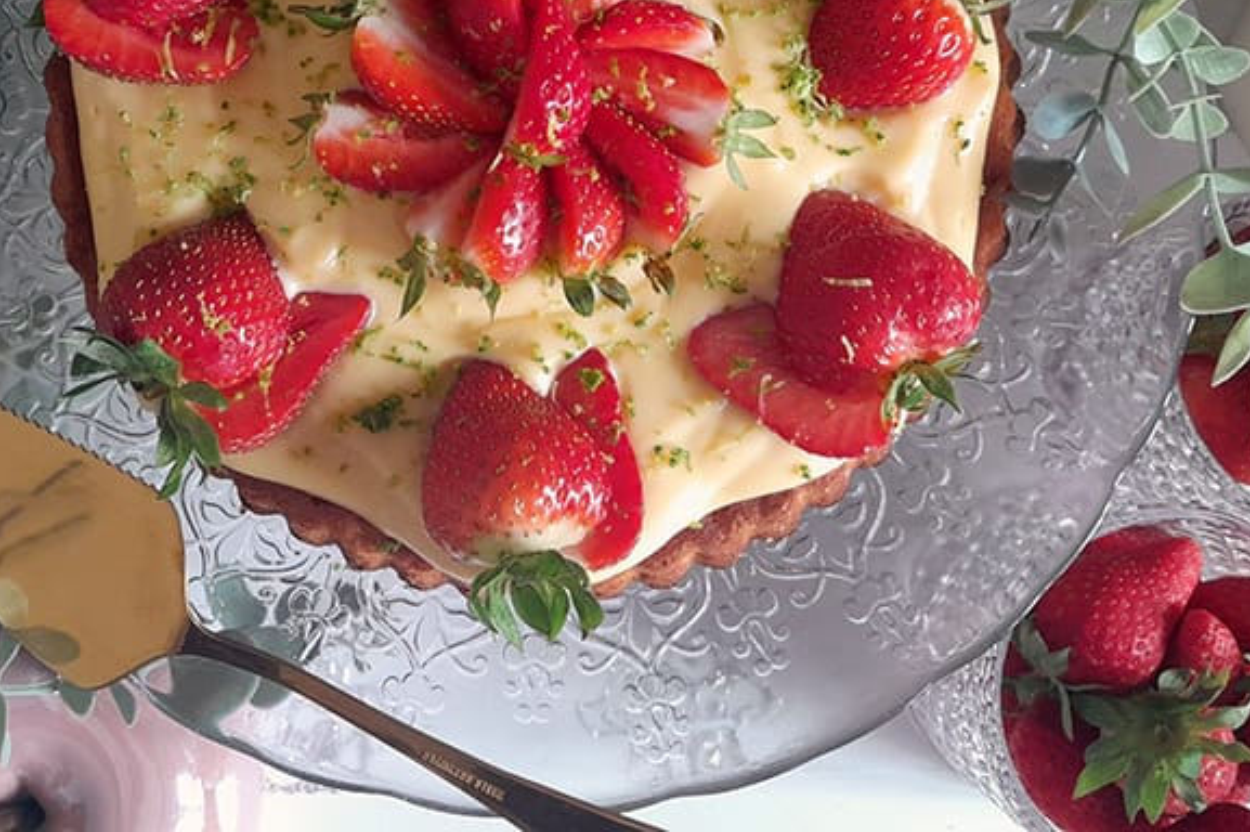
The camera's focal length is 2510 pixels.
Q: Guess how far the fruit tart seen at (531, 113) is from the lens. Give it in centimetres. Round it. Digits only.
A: 55
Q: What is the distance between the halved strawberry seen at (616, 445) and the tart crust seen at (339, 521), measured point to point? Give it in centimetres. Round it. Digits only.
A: 8
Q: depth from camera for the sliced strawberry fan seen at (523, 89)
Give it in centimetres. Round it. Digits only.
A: 55
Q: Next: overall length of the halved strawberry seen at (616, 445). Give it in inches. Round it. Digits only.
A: 2
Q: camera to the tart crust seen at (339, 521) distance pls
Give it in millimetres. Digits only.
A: 617
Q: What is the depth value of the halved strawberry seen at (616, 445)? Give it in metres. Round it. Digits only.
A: 0.59
